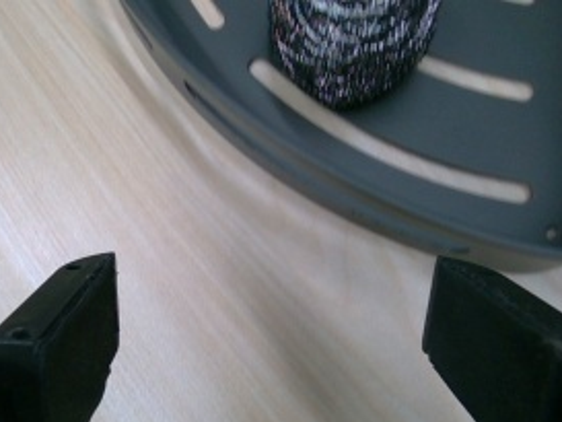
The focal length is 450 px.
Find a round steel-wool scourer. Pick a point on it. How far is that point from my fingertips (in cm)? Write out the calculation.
Where the fingertips would meet: at (263, 272), depth ≈ 11.2 cm
Round steel-wool scourer: at (348, 44), depth ≈ 14.2 cm
Forward = object depth - fingertip depth = 14.2 - 11.2 = 3.0 cm
Right of the fingertips ≈ 3.0 cm
Down from the fingertips ≈ -7.1 cm
Distance = √(forward² + right² + down²) = √(3.0² + 3.0² + (-7.1)²) = 8.3 cm
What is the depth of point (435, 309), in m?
0.10
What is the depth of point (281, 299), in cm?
17.0
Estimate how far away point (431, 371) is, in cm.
16.1
